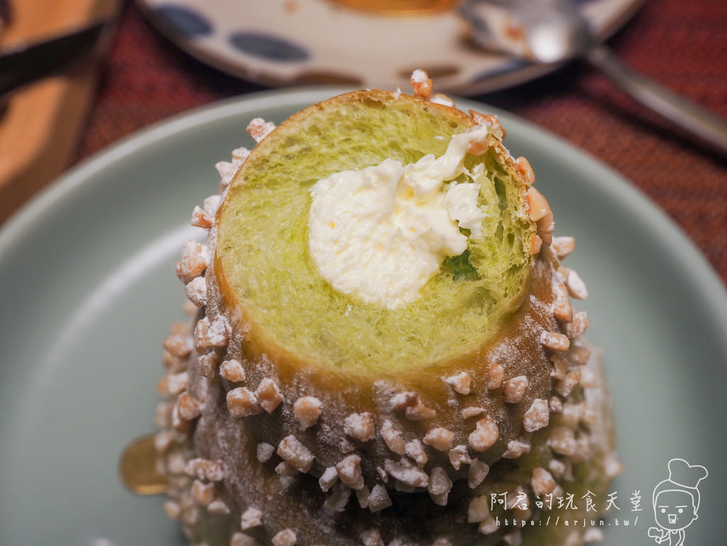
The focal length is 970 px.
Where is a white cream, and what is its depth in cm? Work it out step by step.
Pixel: (392, 222)
Opposite edges: (319, 269), (487, 132)
Size in the image = sqrt((487 - 319)**2 + (269 - 132)**2) = 217 px
Actual size ~ 4.0 cm
Depth = focal length * actual size / size in the image = 970 * 4.0 / 217 = 17.9 cm
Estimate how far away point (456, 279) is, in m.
0.181
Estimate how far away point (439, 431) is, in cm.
17.6
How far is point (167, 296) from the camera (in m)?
0.262
